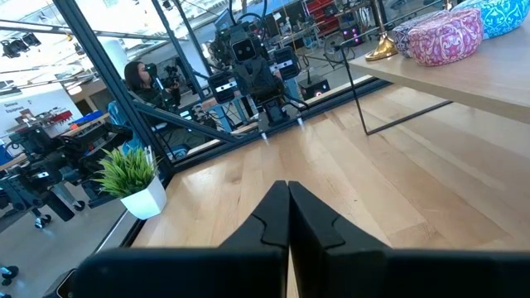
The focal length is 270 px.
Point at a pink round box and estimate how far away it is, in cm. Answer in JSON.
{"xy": [445, 37], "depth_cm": 25.0}
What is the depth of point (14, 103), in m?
3.508
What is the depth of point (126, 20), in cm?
334.8
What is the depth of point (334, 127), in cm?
61.8
